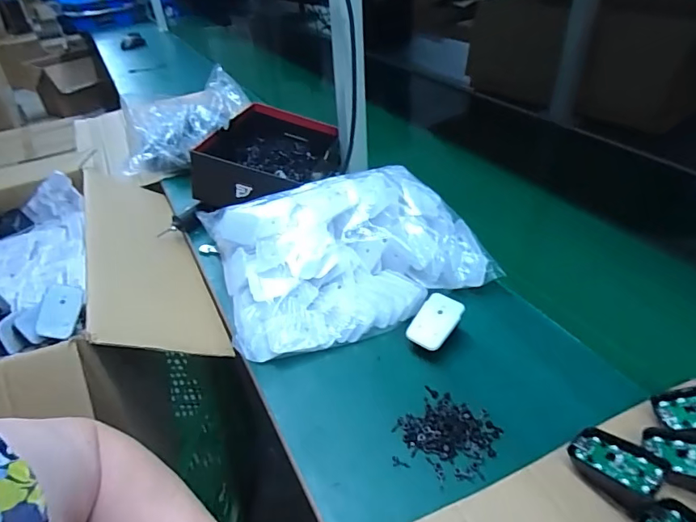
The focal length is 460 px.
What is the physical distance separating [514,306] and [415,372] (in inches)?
6.69

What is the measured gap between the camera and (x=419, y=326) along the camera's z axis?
52.6 cm

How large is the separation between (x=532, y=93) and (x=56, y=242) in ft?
3.820

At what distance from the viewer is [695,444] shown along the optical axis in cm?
40.0

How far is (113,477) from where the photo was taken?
13.51 inches

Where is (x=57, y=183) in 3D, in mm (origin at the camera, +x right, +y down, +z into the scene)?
(-531, -141, 825)

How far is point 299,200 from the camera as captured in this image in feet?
2.095

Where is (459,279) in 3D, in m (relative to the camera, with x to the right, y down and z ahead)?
(0.145, 0.025, 0.595)

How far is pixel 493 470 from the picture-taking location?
42.0 centimetres

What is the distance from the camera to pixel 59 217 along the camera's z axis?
83.4cm

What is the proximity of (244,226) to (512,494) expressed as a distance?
44.3cm

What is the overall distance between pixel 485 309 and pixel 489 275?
44 mm

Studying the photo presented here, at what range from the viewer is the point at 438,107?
1428 millimetres

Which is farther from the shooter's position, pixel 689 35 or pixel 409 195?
pixel 689 35

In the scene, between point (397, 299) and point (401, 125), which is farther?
point (401, 125)

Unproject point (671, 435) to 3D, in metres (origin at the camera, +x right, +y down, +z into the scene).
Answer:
(0.289, 0.156, 0.413)

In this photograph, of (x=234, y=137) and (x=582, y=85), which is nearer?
(x=234, y=137)

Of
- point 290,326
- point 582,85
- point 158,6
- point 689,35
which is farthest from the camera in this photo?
point 158,6

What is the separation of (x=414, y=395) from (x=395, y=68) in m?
1.246

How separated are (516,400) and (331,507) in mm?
220

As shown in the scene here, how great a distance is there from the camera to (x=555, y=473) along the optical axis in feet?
1.342

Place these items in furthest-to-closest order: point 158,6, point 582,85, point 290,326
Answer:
point 158,6, point 582,85, point 290,326

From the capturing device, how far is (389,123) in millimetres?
1128
